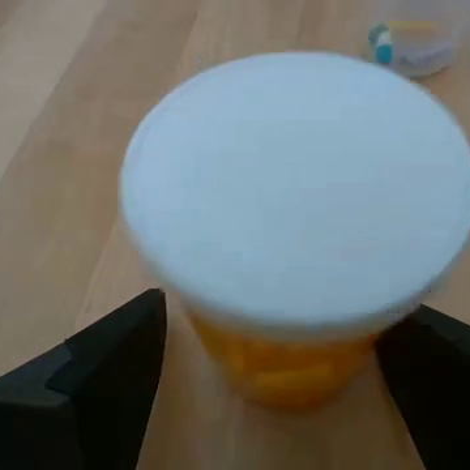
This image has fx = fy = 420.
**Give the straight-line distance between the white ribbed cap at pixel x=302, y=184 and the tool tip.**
7 centimeters

